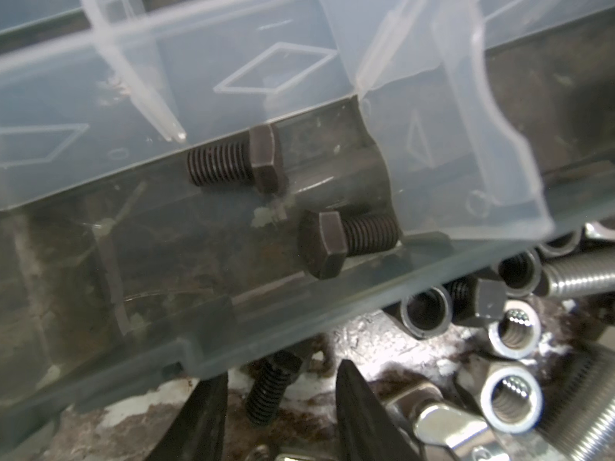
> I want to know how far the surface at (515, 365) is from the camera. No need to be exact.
4 inches.
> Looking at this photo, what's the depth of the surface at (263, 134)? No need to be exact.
3 inches.
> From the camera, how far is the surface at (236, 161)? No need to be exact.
3 inches.
